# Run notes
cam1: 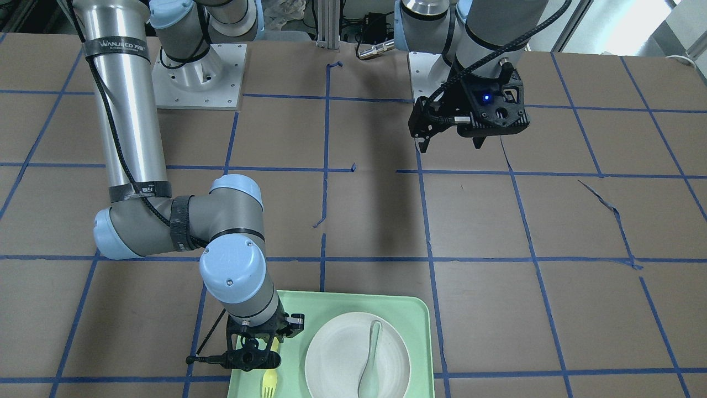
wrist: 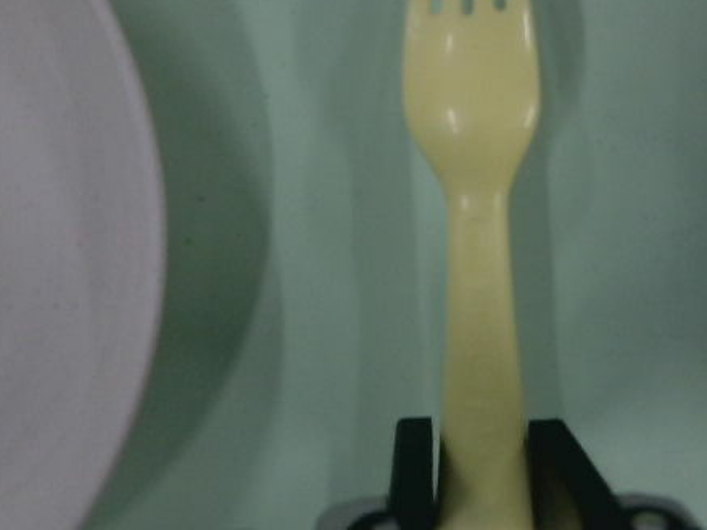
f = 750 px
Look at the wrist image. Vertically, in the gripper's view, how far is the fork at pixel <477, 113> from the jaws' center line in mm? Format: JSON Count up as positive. {"up_mm": 75}
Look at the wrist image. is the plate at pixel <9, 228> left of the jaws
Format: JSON {"estimate": true}
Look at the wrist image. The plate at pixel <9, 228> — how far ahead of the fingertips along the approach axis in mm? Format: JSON {"estimate_mm": 14}
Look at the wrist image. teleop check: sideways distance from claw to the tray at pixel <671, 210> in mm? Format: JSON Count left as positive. {"left_mm": -41}
